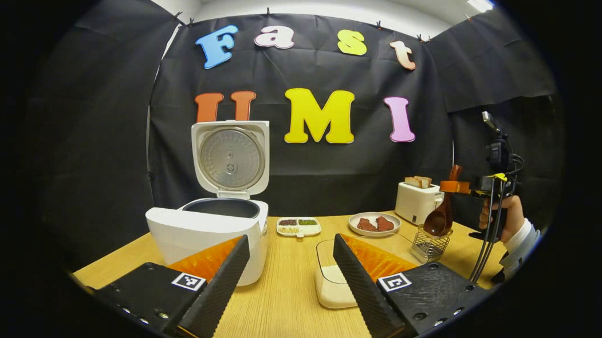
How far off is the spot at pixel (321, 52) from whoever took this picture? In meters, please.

~0.827 m.

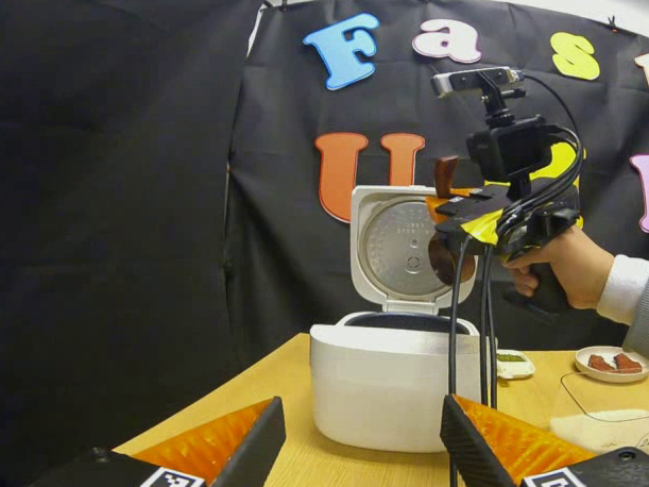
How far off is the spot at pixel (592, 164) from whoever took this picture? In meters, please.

~0.771 m.

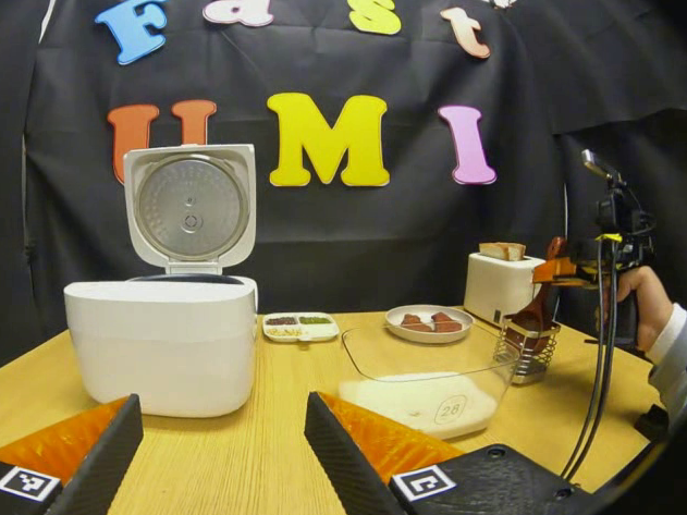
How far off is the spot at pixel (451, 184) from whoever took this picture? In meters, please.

~1.065 m.

